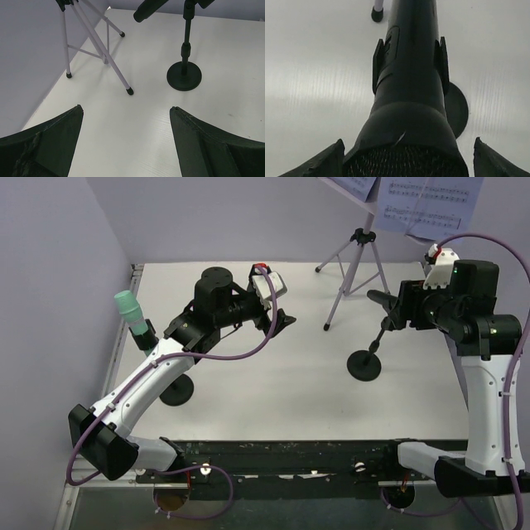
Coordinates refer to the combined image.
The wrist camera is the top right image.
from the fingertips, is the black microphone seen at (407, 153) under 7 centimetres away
Yes.

